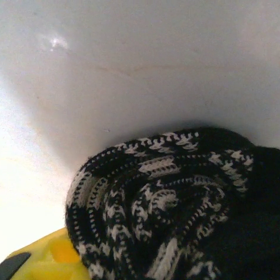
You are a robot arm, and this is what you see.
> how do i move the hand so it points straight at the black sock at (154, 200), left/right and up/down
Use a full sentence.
The alignment correction needed for the black sock at (154, 200) in the gripper's frame is 0.0 in right and 1.1 in up.
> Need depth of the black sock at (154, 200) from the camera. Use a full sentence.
The depth at the black sock at (154, 200) is 2.6 in.
